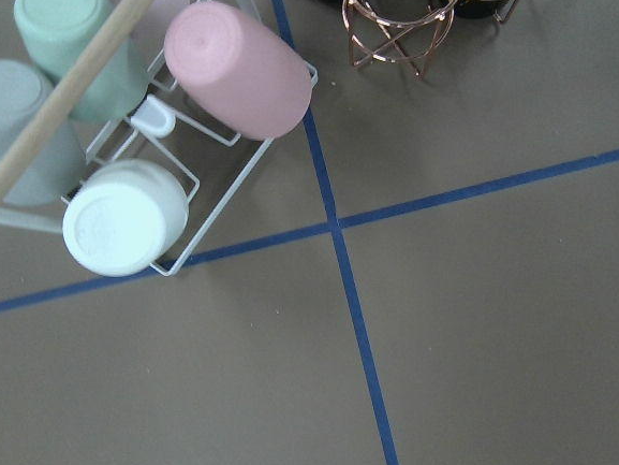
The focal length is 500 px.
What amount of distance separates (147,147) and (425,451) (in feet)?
1.19

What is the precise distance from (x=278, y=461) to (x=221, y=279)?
6.45 inches

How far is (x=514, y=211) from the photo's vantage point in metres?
0.43

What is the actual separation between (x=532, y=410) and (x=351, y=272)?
19.1 centimetres

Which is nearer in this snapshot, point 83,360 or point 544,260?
point 544,260

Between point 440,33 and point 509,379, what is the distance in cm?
30.6

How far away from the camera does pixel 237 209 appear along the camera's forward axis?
44.8 centimetres

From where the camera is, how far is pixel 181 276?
1.469 ft

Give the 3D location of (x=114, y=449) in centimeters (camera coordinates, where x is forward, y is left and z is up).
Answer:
(44.3, 17.2, -19.1)

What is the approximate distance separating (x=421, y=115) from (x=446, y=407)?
0.832 ft

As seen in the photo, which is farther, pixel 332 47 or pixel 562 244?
pixel 332 47

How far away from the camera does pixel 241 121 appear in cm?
35.2

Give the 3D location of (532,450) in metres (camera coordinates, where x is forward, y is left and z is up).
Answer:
(0.414, -0.187, -0.183)

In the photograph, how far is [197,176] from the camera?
452 mm

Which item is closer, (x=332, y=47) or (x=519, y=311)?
(x=519, y=311)

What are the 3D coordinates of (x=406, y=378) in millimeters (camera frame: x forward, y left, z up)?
(426, -83, -125)

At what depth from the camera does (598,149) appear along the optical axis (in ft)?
1.40

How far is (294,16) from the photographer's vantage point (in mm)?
455

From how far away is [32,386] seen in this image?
0.45 metres

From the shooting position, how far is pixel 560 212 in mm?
425

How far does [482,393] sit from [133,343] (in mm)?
306
